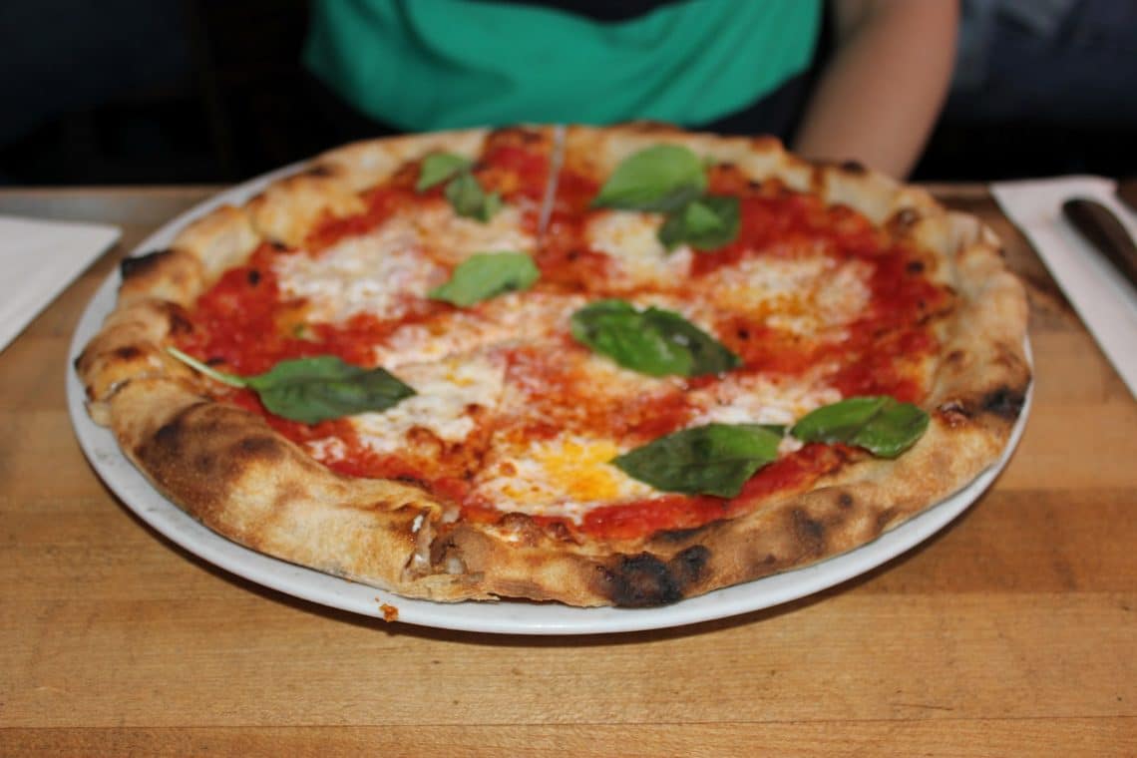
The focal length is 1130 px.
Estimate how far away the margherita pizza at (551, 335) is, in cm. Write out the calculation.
Edges: (77, 365), (1032, 365)
True size ≈ 32.8 cm
Size in pixels = 1032 - 77 = 955 px
Distance = focal length * true size / size in pixels = 1130 * 32.8 / 955 = 38.8 cm
